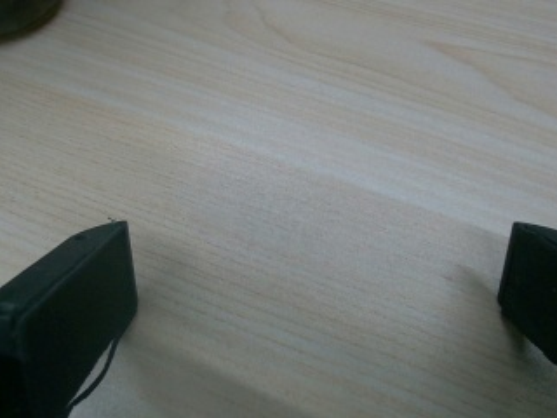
Please report the distance between the lens and point (x=197, y=260).
[a] 106 millimetres
[b] 55 millimetres
a
distance from point (x=221, y=199) to point (x=270, y=194)?
15 millimetres
how far away is point (x=476, y=199) from the camera in this shot
[a] 196 millimetres
[b] 113 millimetres
[c] 340 millimetres
b
For point (x=521, y=33) and point (x=270, y=194), whose distance to the camera is larger?
[a] point (x=521, y=33)
[b] point (x=270, y=194)
a
